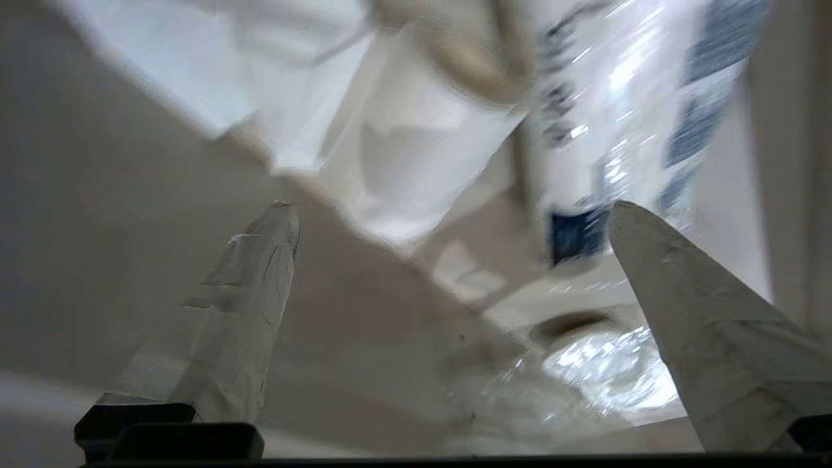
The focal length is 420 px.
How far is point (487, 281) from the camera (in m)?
0.371
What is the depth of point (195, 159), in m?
0.205
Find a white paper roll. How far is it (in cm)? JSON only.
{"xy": [440, 112], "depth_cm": 17.6}
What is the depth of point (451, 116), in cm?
17.7
